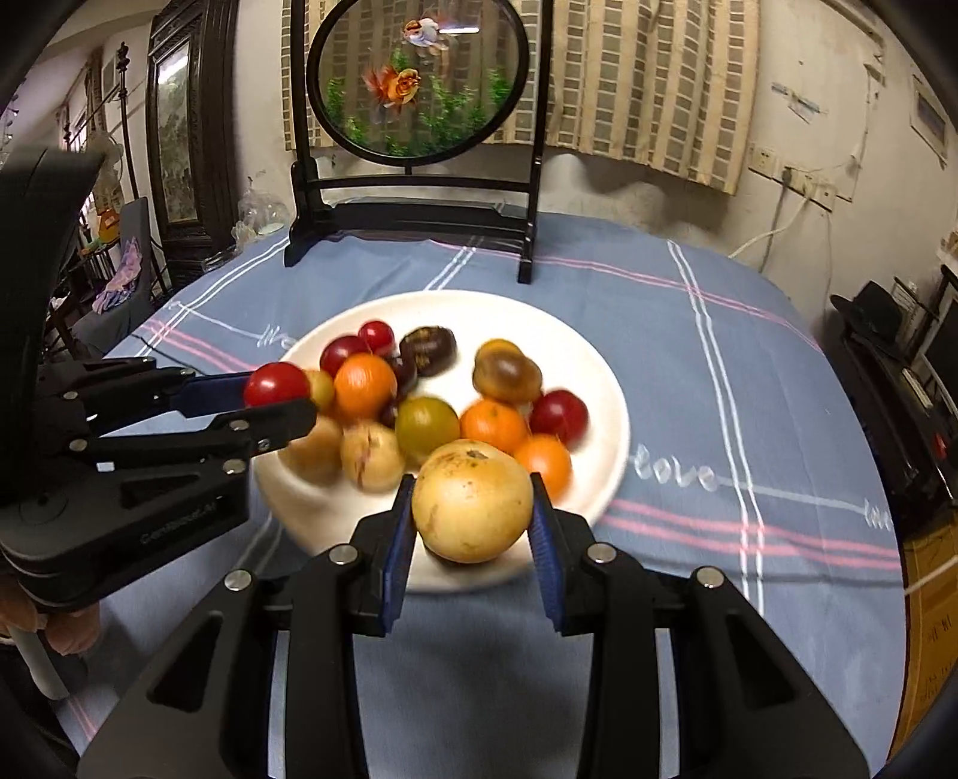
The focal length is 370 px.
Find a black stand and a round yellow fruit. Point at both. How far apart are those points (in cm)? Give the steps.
Black stand: pixel (420, 204), depth ≈ 46.2 cm
Round yellow fruit: pixel (473, 501), depth ≈ 9.3 cm
Difference in the image plane ≈ 29.8 cm
Depth difference = 46.2 - 9.3 = 36.9 cm
Straight-line distance = √(difference in the image plane² + depth difference²) = √(29.8² + 36.9²) = 47.4 cm
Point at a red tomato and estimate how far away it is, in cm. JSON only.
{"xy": [276, 384], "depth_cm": 14.7}
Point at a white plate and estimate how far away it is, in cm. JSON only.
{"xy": [599, 372], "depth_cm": 26.0}
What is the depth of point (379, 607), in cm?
6.5
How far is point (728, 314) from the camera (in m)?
0.367
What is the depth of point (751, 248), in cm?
80.0
